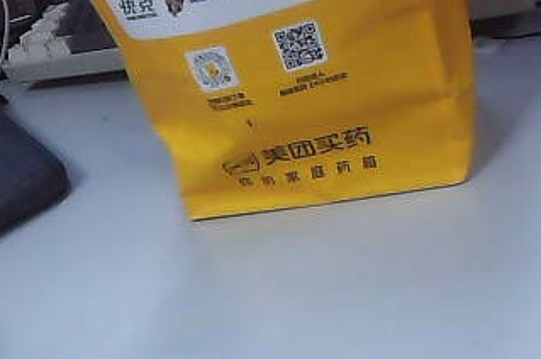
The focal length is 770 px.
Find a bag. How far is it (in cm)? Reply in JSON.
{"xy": [284, 16], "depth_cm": 32.1}
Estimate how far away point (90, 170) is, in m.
0.524
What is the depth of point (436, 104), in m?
0.354
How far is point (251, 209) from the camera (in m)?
0.412
